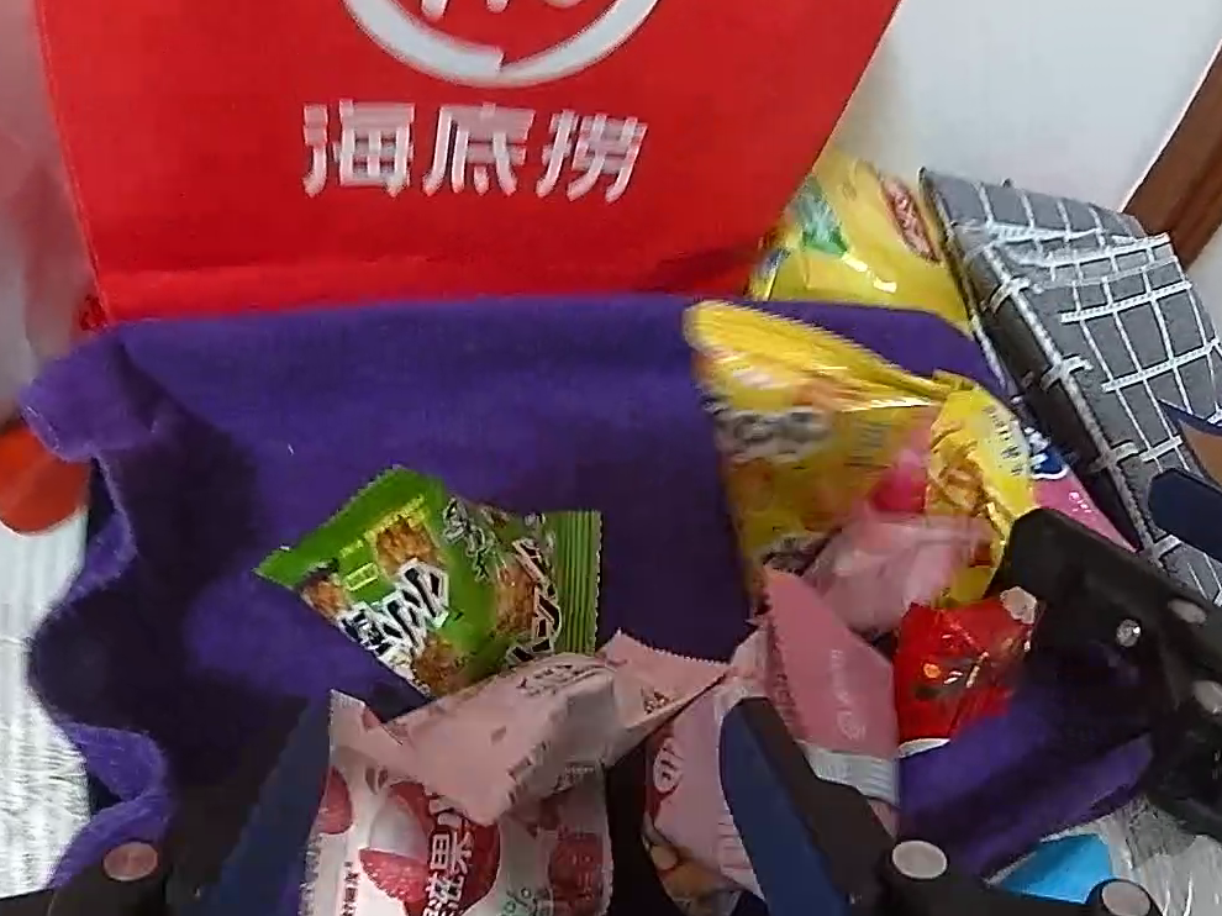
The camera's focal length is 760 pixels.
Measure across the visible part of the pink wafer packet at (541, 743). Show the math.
True size ~ 2.8 cm
Edges: (519, 666), (555, 793)
Size in the image = sqrt((555 - 519)**2 + (793 - 666)**2) = 132 px
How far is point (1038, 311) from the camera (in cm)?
26.2
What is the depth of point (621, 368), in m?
0.258
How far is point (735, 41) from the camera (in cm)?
17.0
